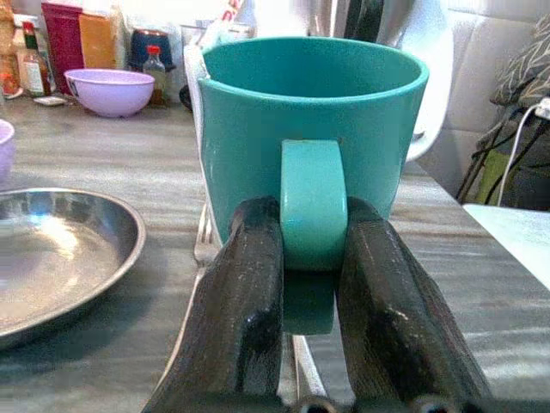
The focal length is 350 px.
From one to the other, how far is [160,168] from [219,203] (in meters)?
0.324

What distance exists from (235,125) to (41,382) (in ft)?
0.538

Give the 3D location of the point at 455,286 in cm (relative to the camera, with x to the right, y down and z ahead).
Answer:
(14.3, 6.6, 27.6)

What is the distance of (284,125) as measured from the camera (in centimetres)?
8.9

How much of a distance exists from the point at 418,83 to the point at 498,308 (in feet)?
0.754

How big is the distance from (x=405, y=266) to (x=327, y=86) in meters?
0.116

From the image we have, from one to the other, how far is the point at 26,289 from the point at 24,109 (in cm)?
48.8

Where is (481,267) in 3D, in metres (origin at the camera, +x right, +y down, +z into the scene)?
(0.182, 0.057, 0.306)

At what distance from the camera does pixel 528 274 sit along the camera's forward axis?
1.001 feet

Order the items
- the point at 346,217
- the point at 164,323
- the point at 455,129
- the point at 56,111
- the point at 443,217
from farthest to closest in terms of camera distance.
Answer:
the point at 455,129
the point at 56,111
the point at 443,217
the point at 164,323
the point at 346,217

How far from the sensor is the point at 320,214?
2.96 inches

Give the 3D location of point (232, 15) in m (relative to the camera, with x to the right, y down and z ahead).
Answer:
(-0.080, -0.357, 0.666)

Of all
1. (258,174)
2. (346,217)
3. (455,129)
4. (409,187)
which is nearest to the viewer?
(346,217)

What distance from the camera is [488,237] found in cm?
35.9

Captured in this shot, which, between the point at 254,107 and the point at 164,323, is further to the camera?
the point at 164,323

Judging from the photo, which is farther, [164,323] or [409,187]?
[409,187]

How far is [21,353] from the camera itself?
180mm

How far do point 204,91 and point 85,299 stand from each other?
0.459 feet

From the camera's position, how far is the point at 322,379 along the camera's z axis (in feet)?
0.608

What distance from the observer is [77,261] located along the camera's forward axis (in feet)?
0.783

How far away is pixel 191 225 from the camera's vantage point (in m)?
0.309

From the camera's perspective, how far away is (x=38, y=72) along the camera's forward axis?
0.632 metres

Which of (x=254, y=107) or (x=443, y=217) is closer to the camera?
(x=254, y=107)
